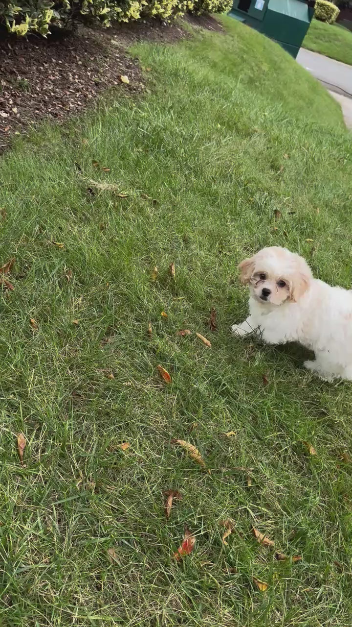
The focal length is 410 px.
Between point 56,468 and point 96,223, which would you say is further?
point 96,223

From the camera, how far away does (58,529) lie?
1739 mm

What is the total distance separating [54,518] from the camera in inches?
69.4

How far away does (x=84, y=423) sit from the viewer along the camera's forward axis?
2.11 metres

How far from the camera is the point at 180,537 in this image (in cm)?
184

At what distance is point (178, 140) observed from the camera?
14.0 feet

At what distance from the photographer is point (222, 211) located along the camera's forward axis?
3848mm

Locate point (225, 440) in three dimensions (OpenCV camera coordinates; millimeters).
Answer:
(272, 699, 2246)

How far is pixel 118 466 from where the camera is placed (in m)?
2.00

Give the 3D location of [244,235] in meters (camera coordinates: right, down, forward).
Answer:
(0.63, -0.71, 3.72)

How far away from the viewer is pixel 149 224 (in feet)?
11.1

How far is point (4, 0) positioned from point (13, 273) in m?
2.71

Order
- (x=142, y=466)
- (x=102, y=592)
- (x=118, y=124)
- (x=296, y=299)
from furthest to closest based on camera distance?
1. (x=118, y=124)
2. (x=296, y=299)
3. (x=142, y=466)
4. (x=102, y=592)

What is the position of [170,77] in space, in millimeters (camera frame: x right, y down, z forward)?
(-74, -3112, 5371)

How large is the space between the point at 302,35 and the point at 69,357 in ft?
49.6

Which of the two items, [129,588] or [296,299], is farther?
[296,299]

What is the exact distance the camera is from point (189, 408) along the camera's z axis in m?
2.34

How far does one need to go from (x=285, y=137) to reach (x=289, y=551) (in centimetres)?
519

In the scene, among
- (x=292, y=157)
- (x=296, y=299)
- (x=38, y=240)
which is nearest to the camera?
(x=296, y=299)

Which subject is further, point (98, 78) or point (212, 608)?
point (98, 78)

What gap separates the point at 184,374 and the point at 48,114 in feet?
9.84

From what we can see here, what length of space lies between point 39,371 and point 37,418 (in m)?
0.28

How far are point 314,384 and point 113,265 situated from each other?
1.61 m
